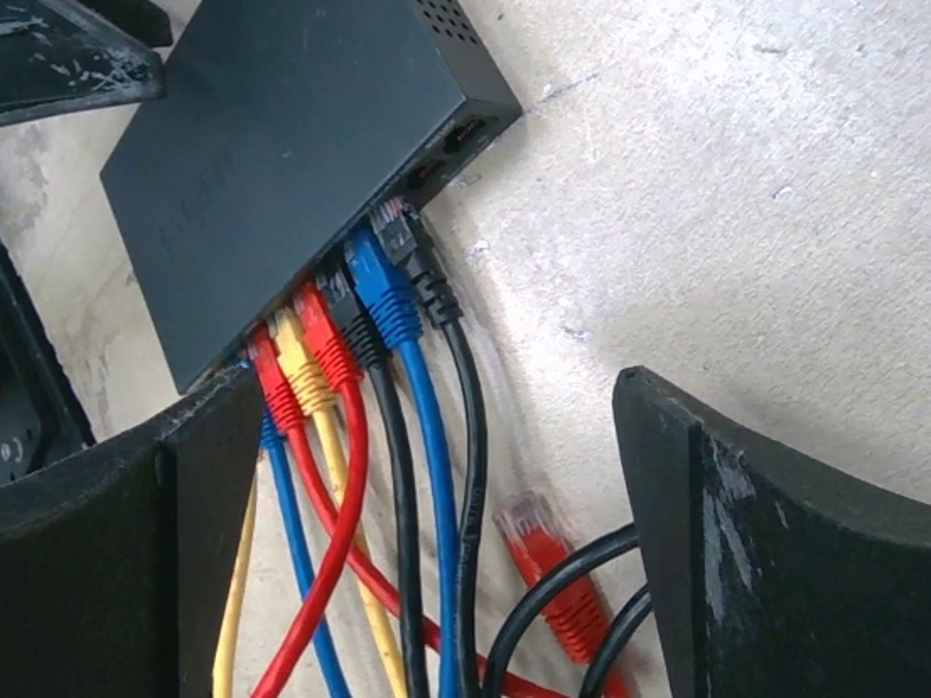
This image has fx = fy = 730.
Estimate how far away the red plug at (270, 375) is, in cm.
24.3
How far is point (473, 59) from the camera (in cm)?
18.3
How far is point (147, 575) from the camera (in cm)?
9.1
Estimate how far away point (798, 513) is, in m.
0.08
